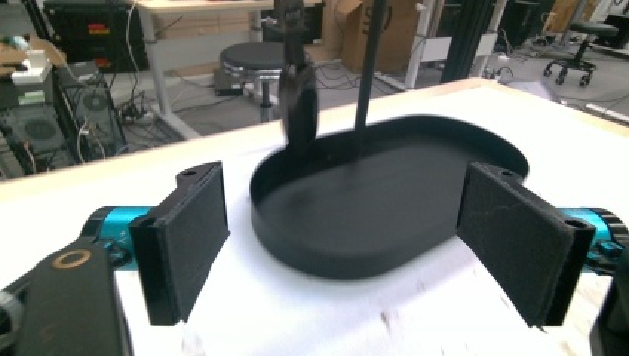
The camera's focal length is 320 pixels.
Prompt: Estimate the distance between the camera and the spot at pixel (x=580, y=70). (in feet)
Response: Seen from the camera, the spot at pixel (x=580, y=70) lies at a depth of 9.5 ft.

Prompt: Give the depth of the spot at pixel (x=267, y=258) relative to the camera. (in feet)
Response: The picture puts the spot at pixel (x=267, y=258) at a depth of 0.8 ft.

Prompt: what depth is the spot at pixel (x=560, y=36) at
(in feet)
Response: The spot at pixel (x=560, y=36) has a depth from the camera of 11.9 ft.

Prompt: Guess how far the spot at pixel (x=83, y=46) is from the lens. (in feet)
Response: The spot at pixel (x=83, y=46) has a depth from the camera of 6.9 ft.

